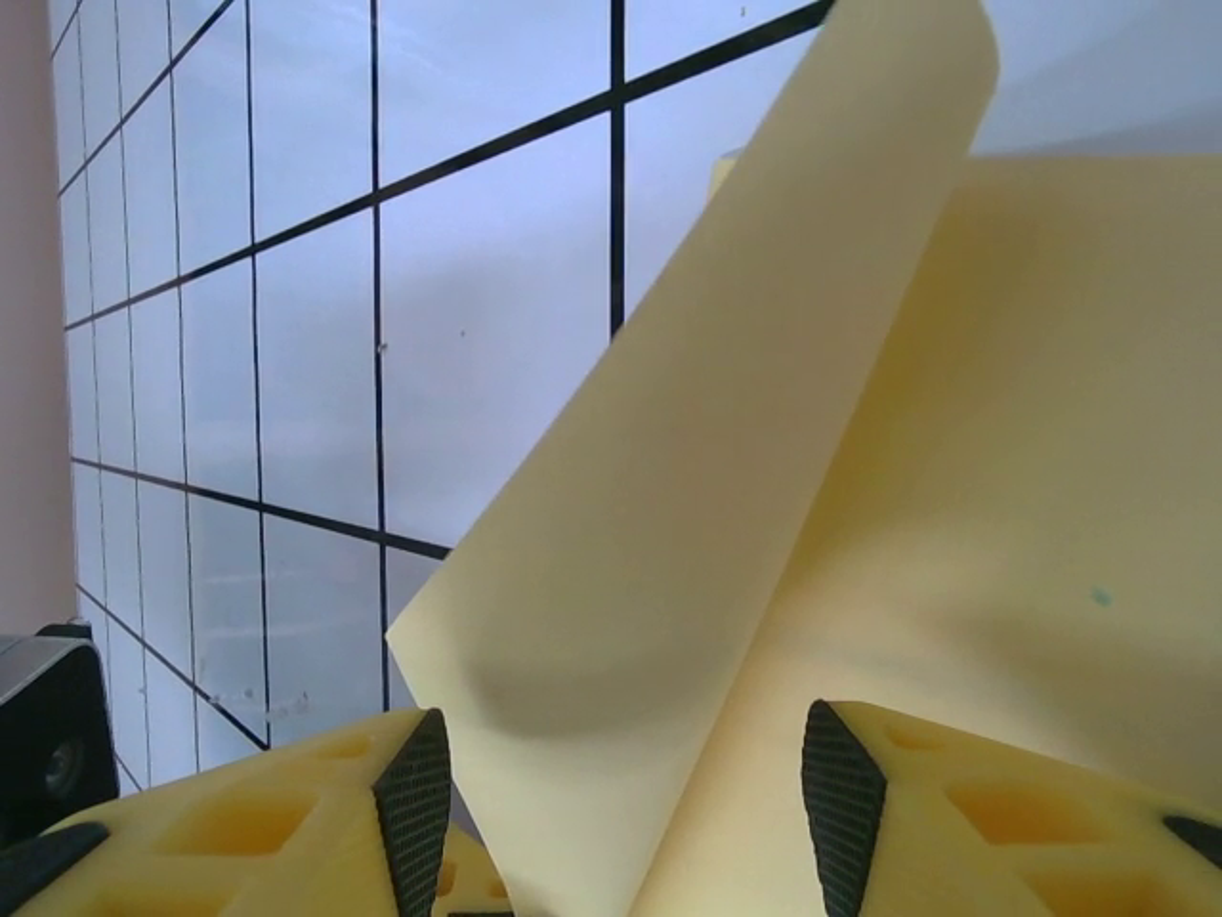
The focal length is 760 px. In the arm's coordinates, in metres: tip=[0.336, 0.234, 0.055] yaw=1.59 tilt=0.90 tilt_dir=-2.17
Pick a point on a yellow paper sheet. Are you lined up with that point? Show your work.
Yellow paper sheet: at (579, 639)
Spot straight below the gripper: (816, 676)
Offset right in the image ≈ -0.004 m
Offset up in the image ≈ 0.013 m
Image right, in the arm's axes = (cos(yaw), sin(yaw)) = (cos(1.59), sin(1.59)) = (-0.019, 1.000)
Image up, in the arm's axes = (-sin(yaw), cos(yaw)) = (-1.000, -0.019)
Move = offset right × image right + offset up × image up = -0.004 × (-0.019, 1.000) + 0.013 × (-1.000, -0.019) = (-0.013, -0.004) m
Goal = tip + move = (0.336, 0.234) + (-0.013, -0.004) = (0.323, 0.230) m
Distance to move = √((-0.013)² + (-0.004)²) = 0.014 m
Lined up (within 0.02 m)? 0.014 < 0.02, so yes
